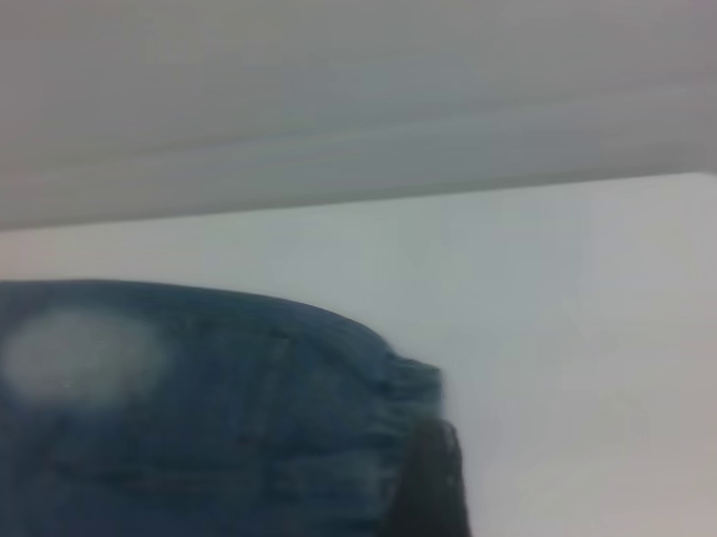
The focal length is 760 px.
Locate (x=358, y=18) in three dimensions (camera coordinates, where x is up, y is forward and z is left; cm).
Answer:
(22.6, 68.5, 0.0)

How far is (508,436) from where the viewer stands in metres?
0.57

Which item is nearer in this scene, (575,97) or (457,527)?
(457,527)

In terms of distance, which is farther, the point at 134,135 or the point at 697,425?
the point at 134,135

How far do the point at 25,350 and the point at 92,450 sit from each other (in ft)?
0.43

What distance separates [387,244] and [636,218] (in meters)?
0.23

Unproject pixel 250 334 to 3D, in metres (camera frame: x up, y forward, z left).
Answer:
(-0.056, 0.637, 0.091)

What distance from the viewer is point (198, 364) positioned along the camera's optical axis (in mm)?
623

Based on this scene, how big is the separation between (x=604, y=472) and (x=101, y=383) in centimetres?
39.5

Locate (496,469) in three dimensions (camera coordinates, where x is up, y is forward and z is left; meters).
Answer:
(-0.146, 0.553, -0.100)

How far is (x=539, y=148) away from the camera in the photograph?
794mm

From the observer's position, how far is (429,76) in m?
0.73

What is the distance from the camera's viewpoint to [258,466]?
559 millimetres

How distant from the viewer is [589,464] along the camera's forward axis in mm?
545

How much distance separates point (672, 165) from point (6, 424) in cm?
68.0

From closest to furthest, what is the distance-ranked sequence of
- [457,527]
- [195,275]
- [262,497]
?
[457,527] → [262,497] → [195,275]

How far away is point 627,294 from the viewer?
634mm

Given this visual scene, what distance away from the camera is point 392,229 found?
0.72 m

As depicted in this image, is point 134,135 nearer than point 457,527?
No

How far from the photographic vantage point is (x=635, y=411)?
566 mm

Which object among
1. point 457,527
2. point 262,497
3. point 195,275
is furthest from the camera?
point 195,275

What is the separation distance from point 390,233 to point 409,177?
12.9 cm

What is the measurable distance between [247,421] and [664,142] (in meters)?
0.51
